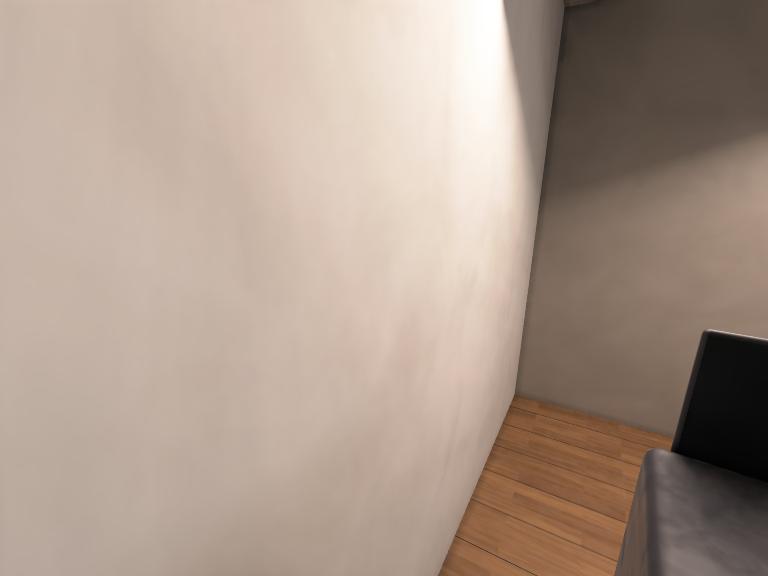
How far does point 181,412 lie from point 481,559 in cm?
167.5

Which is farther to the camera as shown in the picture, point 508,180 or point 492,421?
point 492,421

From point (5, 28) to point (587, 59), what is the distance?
265.9cm

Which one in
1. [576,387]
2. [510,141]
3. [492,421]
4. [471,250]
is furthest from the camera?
[576,387]

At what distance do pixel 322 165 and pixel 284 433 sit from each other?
0.383m

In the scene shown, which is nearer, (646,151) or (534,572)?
(534,572)

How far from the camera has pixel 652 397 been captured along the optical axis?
7.728 feet

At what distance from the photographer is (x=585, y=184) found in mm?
2282

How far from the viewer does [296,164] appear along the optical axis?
0.465m

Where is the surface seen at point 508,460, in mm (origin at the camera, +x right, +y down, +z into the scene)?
(722, 1001, 2121)

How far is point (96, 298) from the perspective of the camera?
296mm

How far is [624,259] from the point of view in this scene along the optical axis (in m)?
2.267

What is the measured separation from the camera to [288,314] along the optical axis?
0.493 meters

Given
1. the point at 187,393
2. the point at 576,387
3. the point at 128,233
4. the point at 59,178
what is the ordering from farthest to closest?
the point at 576,387 > the point at 187,393 > the point at 128,233 > the point at 59,178

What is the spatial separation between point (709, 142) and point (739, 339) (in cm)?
229.1

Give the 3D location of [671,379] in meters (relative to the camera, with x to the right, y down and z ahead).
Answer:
(1.794, 0.571, 2.282)

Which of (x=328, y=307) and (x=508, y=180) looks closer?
(x=328, y=307)

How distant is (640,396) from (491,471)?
1175mm

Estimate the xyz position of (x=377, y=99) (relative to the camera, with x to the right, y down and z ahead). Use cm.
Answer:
(-1.1, -31.0, 60.2)

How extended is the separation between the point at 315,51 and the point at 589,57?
2352 millimetres

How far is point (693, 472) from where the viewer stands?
0.367 m

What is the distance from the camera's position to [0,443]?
0.258 metres

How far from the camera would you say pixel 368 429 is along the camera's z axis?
0.751 m
